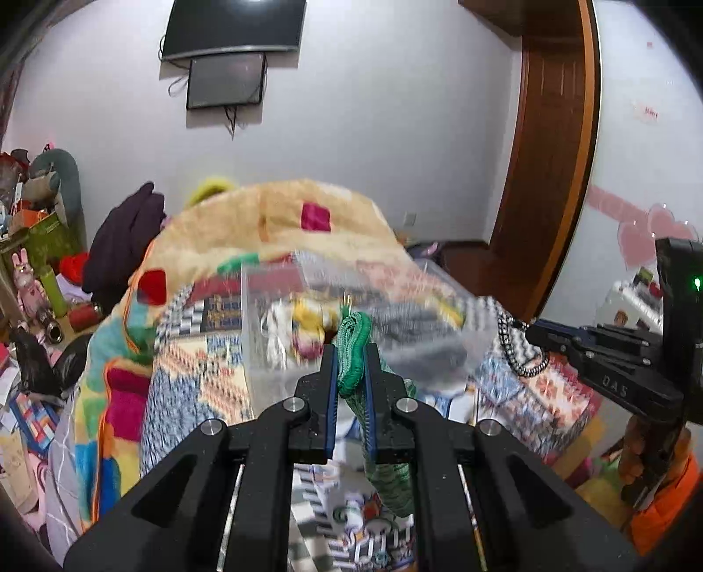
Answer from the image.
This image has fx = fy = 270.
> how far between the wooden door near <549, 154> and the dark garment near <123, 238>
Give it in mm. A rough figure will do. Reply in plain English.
I get 2394 millimetres.
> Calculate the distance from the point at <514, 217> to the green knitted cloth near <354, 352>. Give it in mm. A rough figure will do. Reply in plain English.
Around 2283 millimetres.
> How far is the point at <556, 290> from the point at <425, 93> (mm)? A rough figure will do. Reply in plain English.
Approximately 1403 millimetres.
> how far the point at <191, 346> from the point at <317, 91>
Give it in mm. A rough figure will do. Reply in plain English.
1450 millimetres or so.
